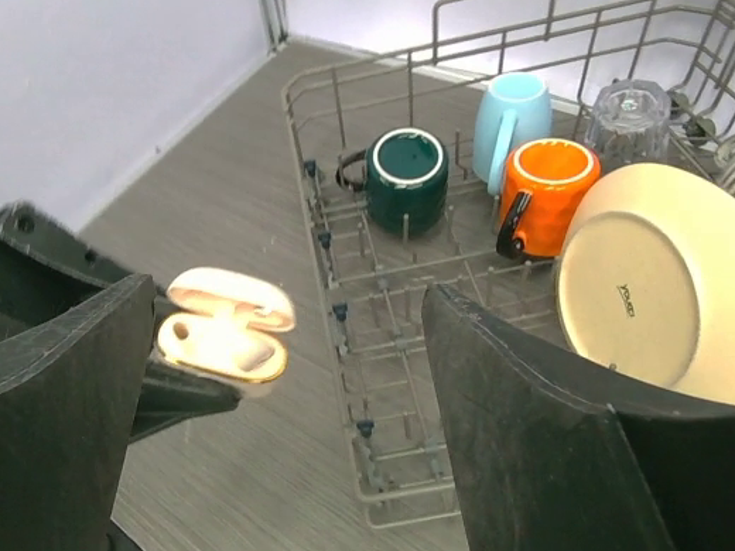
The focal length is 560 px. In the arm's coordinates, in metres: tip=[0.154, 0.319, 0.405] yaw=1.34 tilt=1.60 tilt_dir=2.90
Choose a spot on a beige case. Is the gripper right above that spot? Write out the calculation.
Beige case: pixel (219, 339)
Where the gripper would land: below the picture
Error right in the picture: about -0.042 m
Error up in the picture: about 0.030 m
Picture right, in the arm's axes = (cos(yaw), sin(yaw)) = (cos(1.34), sin(1.34)) = (0.229, 0.973)
Picture up, in the arm's axes = (-sin(yaw), cos(yaw)) = (-0.973, 0.229)
Move = error right * picture right + error up * picture up = -0.042 * (0.229, 0.973) + 0.030 * (-0.973, 0.229) = (-0.039, -0.034) m
Goal = tip + move = (0.154, 0.319) + (-0.039, -0.034) = (0.115, 0.285) m
Length of the move = sqrt((-0.039)^2 + (-0.034)^2) = 0.052 m
Lined up (within 0.02 m)? 0.052 >= 0.02, so no
